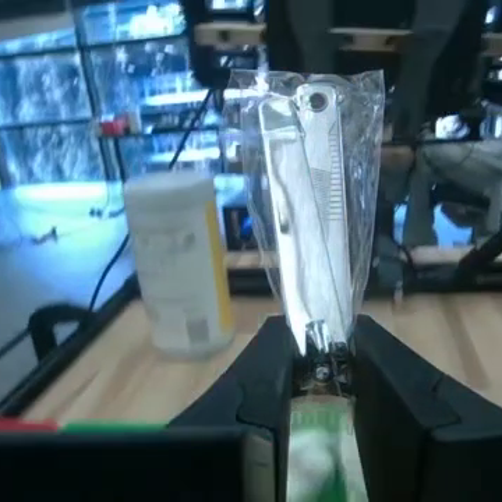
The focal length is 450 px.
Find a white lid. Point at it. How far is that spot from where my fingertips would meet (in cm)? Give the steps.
Where the fingertips would meet: at (325, 334), depth ≈ 11.0 cm
White lid: at (173, 188), depth ≈ 48.7 cm
Ahead = object depth - fingertip depth = 48.7 - 11.0 = 37.7 cm
Right of the fingertips ≈ -12.8 cm
Down from the fingertips ≈ -9.1 cm
Distance = √(ahead² + right² + down²) = √(37.7² + (-12.8)² + (-9.1)²) = 40.8 cm
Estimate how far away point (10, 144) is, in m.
4.910
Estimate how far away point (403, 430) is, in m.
0.066
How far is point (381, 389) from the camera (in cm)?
7.5
